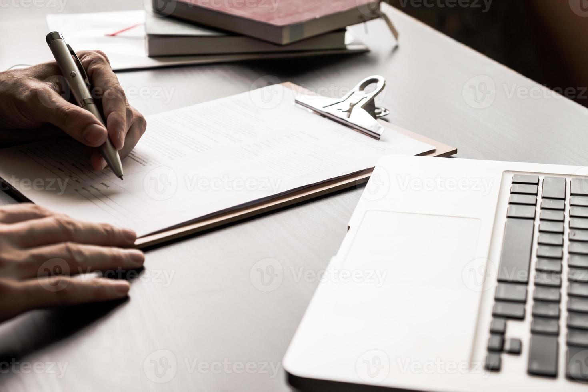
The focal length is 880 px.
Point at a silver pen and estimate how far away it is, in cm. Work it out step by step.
Location: (82, 92)
Edge pixels: (53, 31), (122, 178)
Size in the image = √((122 - 53)² + (178 - 31)²) = 162 px
Physical size ≈ 14.2 cm
Distance = focal length × physical size / size in the image = 880 × 14.2 / 162 = 77.1 cm
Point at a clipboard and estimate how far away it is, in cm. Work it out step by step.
Location: (313, 189)
Edge pixels: (139, 247), (391, 125)
Size in the image = √((391 - 139)² + (247 - 125)²) = 280 px
Physical size ≈ 22.3 cm
Distance = focal length × physical size / size in the image = 880 × 22.3 / 280 = 70.1 cm
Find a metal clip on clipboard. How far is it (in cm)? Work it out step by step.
Location: (353, 107)
Edge pixels: (296, 103), (389, 111)
Size in the image = √((389 - 296)² + (111 - 103)²) = 93 px
Physical size ≈ 8.9 cm
Distance = focal length × physical size / size in the image = 880 × 8.9 / 93 = 84.2 cm
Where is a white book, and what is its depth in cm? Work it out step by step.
Location: (221, 41)
Edge pixels: (147, 37), (345, 46)
Size in the image = √((345 - 147)² + (46 - 37)²) = 198 px
Physical size ≈ 23.0 cm
Distance = focal length × physical size / size in the image = 880 × 23.0 / 198 = 102.2 cm
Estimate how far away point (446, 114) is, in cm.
87.4
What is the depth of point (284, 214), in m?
0.695
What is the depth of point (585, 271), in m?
0.578
